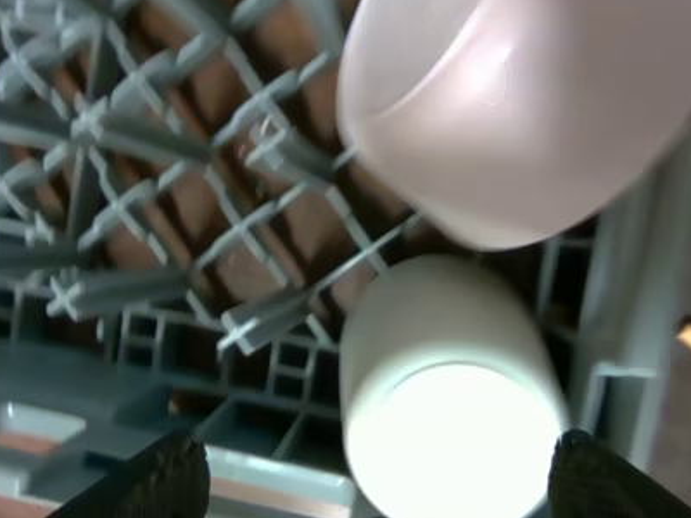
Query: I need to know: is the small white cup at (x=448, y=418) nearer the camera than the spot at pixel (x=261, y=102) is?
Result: Yes.
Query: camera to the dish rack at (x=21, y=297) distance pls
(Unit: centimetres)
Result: 26 cm.
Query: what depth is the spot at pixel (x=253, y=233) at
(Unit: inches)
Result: 10 in.
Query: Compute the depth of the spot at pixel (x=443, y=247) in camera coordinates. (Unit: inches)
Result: 9 in.
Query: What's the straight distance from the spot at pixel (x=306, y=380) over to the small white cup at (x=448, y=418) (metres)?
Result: 0.10 m.
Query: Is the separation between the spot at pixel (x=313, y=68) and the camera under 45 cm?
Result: Yes.
